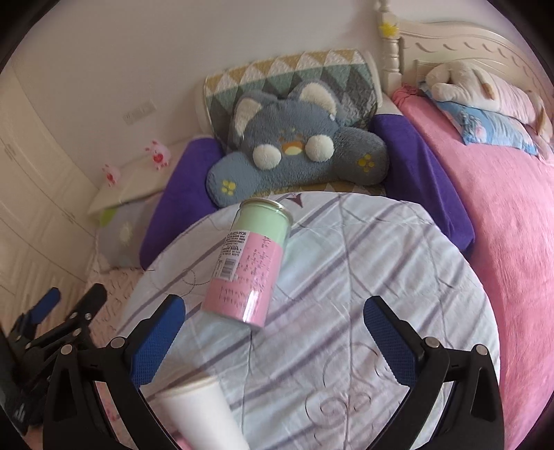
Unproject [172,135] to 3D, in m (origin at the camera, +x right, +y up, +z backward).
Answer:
(-0.588, 0.598, -1.056)

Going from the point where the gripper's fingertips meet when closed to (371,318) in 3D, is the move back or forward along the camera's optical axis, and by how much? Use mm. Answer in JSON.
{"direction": "back", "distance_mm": 32}

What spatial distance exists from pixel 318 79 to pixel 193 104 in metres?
0.660

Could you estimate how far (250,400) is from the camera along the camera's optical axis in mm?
180

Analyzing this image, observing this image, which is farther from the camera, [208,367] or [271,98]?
[271,98]

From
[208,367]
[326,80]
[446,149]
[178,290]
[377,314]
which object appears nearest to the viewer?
[377,314]

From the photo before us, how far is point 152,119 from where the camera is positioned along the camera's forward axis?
0.951 m

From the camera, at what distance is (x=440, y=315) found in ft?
0.556

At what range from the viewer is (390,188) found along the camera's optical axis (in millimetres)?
591

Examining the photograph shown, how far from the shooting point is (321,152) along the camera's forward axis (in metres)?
0.637

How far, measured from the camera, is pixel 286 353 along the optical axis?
20.1cm

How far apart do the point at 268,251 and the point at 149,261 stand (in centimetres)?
49.0

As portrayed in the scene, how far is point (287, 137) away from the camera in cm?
64.8

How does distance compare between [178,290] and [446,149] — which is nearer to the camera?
[178,290]

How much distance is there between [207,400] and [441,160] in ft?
2.495

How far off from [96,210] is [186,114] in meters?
0.879

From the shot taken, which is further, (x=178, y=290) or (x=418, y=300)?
(x=178, y=290)

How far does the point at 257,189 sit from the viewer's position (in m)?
0.767

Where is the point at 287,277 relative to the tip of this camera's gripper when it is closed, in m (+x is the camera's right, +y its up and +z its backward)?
(0.015, -0.010, -0.118)

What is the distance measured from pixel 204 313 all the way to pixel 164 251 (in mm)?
141

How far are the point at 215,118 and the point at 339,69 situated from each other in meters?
0.529

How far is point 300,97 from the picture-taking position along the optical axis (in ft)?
1.965

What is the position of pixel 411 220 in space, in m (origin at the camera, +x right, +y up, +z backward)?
(0.182, 0.022, -0.238)

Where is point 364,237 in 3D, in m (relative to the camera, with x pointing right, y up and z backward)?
(0.111, 0.000, -0.245)

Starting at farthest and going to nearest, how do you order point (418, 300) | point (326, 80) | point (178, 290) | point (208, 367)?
1. point (326, 80)
2. point (178, 290)
3. point (208, 367)
4. point (418, 300)

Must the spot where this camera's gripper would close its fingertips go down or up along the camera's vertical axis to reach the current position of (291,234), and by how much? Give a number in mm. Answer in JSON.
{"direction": "up", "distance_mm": 40}

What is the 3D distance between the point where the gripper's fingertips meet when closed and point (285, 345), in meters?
0.110
